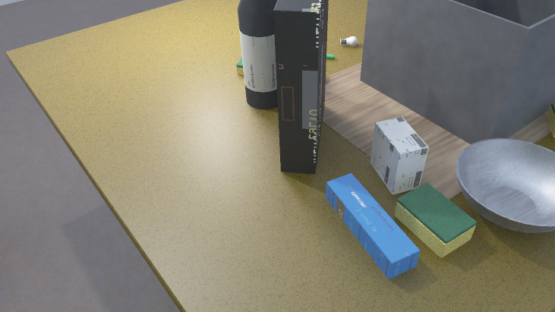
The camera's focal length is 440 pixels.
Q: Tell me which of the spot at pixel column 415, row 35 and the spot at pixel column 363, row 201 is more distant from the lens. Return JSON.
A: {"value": "spot at pixel column 415, row 35"}
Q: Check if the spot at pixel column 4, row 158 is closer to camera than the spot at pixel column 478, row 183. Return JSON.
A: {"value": false}
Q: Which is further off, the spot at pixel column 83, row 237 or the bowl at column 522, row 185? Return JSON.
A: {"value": "spot at pixel column 83, row 237"}
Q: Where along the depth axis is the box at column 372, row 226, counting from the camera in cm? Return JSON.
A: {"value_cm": 58}
